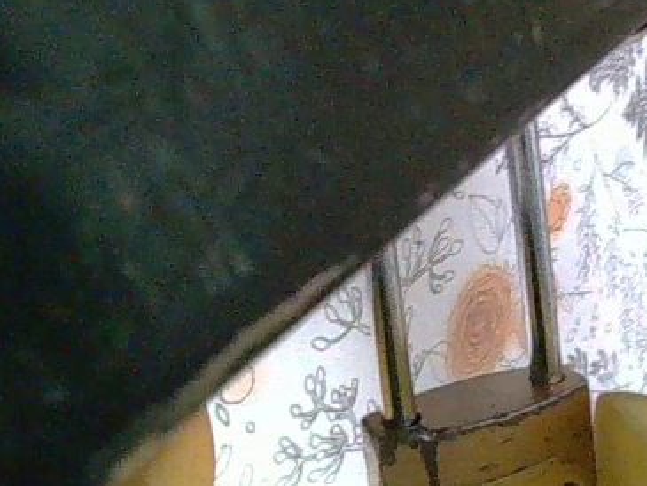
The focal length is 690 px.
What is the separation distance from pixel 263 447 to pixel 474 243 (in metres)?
0.088

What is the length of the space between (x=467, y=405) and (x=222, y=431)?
73mm

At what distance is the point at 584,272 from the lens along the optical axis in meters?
0.272

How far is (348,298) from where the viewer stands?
0.169 m

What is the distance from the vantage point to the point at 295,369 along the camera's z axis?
16.0 centimetres

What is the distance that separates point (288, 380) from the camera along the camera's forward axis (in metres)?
0.160

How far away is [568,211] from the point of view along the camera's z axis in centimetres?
25.0

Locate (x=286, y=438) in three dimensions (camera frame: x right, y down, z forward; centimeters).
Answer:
(-0.8, 4.4, 16.3)

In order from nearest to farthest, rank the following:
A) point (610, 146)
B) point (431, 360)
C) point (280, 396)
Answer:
point (280, 396) < point (431, 360) < point (610, 146)

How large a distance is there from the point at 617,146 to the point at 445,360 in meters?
0.131

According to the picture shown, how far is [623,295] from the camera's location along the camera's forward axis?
310 millimetres

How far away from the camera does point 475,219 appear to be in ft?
0.668

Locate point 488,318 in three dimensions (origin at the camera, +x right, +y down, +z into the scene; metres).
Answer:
(0.053, 0.024, 0.221)

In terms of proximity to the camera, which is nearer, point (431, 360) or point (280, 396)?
point (280, 396)

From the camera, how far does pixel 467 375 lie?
0.715 ft

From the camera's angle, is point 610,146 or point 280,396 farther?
point 610,146

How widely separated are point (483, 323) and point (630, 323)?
14.2 centimetres

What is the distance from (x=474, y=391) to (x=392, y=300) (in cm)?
1.8

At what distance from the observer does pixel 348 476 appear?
18.3 cm

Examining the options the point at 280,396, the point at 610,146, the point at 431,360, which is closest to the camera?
the point at 280,396

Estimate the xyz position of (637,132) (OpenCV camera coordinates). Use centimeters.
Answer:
(13.7, -4.8, 28.8)
